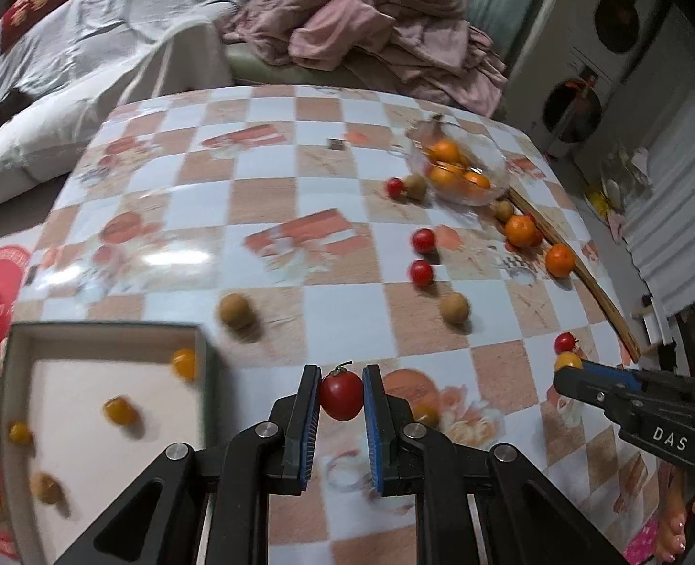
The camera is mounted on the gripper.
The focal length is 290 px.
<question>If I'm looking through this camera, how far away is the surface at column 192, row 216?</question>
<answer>24.6 cm</answer>
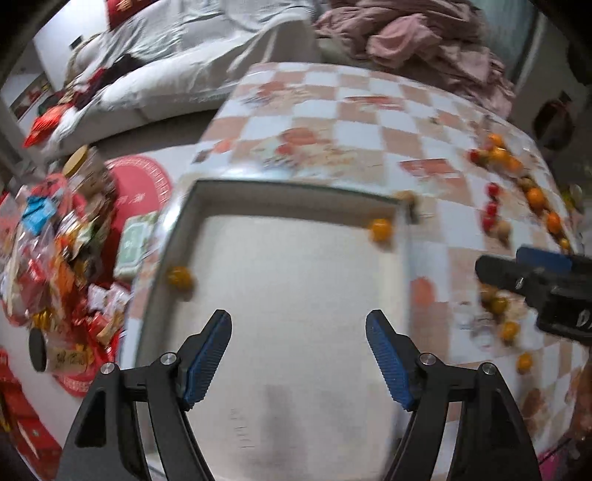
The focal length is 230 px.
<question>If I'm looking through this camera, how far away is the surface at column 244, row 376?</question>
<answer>16.5 cm</answer>
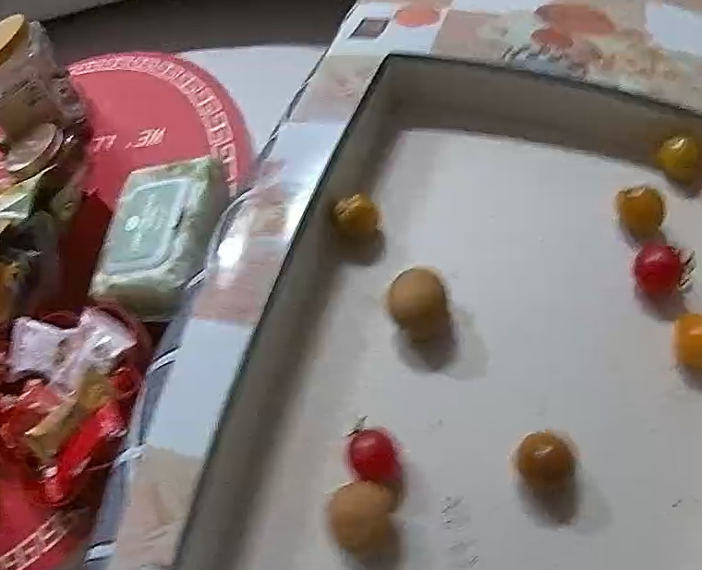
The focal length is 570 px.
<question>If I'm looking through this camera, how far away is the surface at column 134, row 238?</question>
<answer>48.1 cm</answer>
